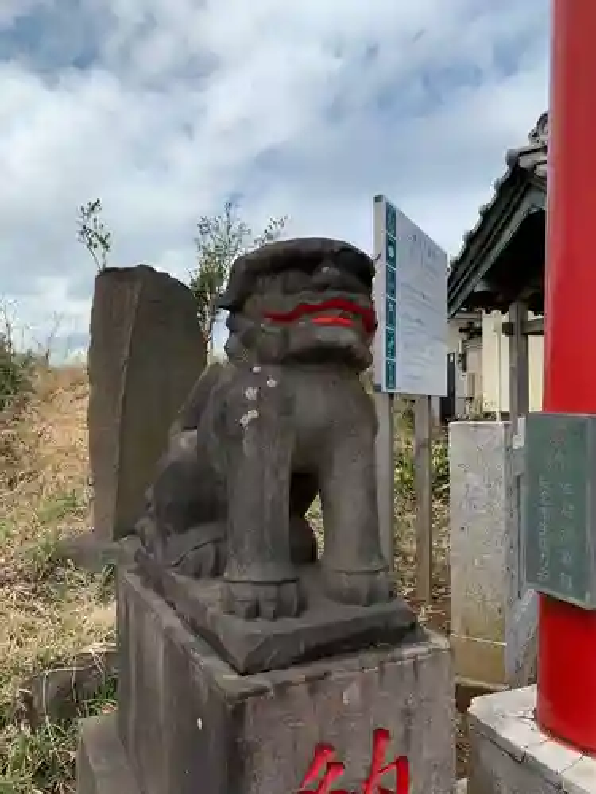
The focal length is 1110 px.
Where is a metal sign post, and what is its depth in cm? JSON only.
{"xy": [409, 364], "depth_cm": 490.8}
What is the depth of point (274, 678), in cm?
296.8
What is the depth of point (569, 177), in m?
3.510
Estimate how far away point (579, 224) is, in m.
3.485
